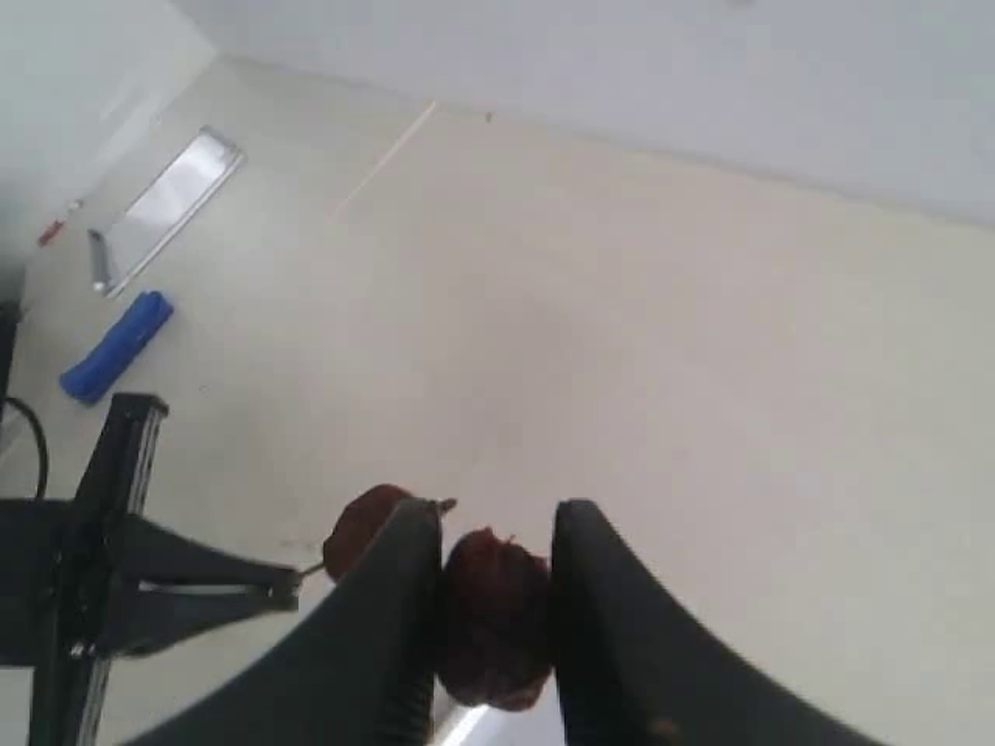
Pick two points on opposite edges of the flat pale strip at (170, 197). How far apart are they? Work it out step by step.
Actual span: about 28.9 cm
Edge pixels: (94, 275), (225, 143)
Apparent span = sqrt((225 - 94)^2 + (275 - 143)^2) = 186 px
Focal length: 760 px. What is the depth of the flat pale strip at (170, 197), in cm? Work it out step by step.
Depth = focal length * actual span / apparent span = 760 * 28.9 / 186 = 118.1 cm
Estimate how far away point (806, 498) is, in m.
0.320
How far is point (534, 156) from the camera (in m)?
0.623
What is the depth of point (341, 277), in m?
0.700
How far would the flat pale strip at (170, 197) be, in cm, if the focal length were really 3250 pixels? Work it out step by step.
Depth = focal length * actual span / apparent span = 3250 * 28.9 / 186 = 505.0 cm
